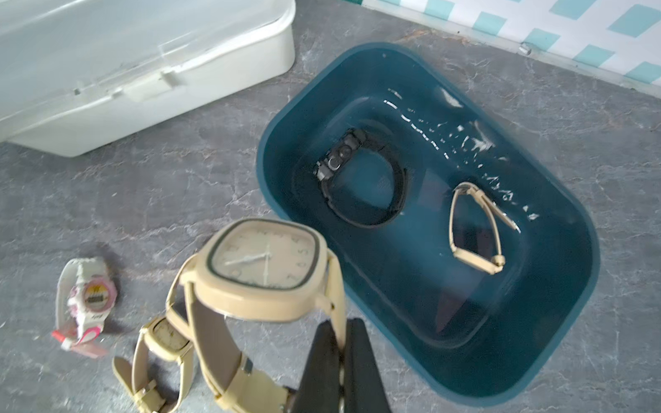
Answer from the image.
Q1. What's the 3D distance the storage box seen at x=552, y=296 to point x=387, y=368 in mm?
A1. 140

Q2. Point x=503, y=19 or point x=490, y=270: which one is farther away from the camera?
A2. point x=503, y=19

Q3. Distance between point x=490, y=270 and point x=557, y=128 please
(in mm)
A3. 170

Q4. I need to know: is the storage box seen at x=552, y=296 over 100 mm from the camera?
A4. yes

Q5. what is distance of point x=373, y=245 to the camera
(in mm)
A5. 262

